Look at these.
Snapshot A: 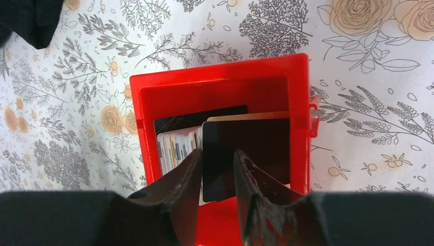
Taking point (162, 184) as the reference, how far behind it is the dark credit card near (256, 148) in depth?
5.5 cm
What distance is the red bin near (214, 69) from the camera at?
12.7 cm
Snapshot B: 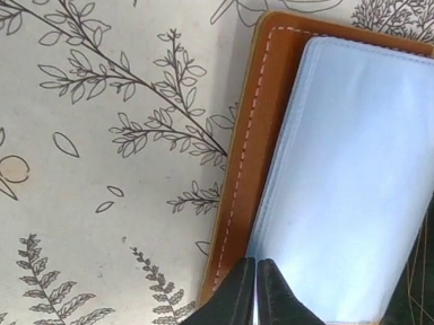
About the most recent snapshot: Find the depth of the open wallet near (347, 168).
14.6 cm
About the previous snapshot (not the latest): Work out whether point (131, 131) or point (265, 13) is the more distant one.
point (131, 131)
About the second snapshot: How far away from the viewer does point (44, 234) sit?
13.5 cm
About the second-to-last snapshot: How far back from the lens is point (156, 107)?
15.8 cm
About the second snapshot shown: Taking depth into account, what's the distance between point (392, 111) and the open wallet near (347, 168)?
2.1 cm
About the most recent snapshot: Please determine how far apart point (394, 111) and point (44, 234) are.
10.5 cm
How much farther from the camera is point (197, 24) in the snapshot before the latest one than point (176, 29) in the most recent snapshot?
8.2 cm
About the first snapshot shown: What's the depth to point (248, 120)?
13.7 cm
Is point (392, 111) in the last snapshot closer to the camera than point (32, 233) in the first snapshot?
no
